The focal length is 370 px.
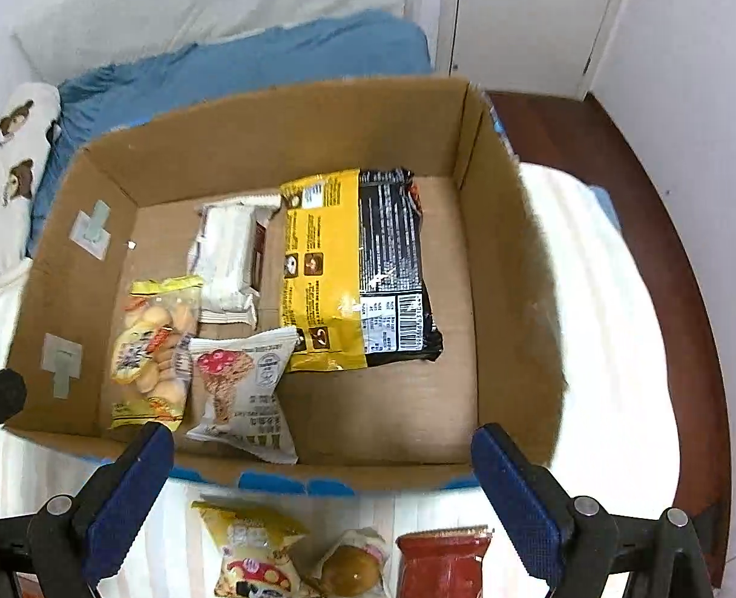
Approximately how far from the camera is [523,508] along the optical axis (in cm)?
7.3

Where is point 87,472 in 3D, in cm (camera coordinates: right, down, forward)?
(-23.7, 14.8, 22.7)

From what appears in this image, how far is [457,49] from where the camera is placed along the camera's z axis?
54.38 inches

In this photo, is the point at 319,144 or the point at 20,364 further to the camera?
the point at 319,144

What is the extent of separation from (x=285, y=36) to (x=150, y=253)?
1117mm

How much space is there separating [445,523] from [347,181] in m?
0.254

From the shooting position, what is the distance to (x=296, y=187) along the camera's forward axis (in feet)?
0.945

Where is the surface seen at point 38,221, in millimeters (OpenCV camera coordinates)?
(-943, -249, 756)

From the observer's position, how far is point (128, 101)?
3.082 feet

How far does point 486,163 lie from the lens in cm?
23.5

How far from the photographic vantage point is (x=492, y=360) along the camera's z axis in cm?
23.4

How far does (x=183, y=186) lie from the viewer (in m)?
0.311

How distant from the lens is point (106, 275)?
28.5cm

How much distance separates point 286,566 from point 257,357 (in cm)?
14.4

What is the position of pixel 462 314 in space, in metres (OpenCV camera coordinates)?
(0.070, 0.011, 0.271)

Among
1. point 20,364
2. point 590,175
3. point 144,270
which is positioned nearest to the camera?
point 20,364

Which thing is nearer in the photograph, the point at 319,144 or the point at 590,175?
the point at 319,144

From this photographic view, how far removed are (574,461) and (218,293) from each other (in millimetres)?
290

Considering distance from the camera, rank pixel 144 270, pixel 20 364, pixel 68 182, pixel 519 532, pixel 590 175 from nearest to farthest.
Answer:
pixel 519 532
pixel 20 364
pixel 68 182
pixel 144 270
pixel 590 175

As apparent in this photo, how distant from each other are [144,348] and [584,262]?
0.356 m

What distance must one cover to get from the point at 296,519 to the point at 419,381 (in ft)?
0.425

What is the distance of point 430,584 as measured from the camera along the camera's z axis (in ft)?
0.637

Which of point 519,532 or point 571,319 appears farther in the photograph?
point 571,319
